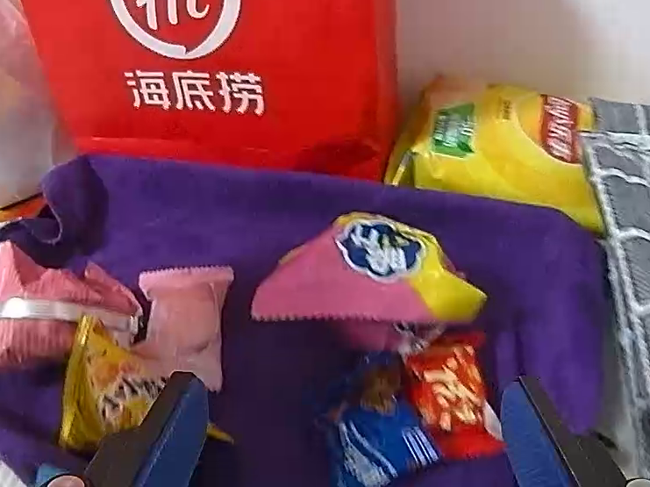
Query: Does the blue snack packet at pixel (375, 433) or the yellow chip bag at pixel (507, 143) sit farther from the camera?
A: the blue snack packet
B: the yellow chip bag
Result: B
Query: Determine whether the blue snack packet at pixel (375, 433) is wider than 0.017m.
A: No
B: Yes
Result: B
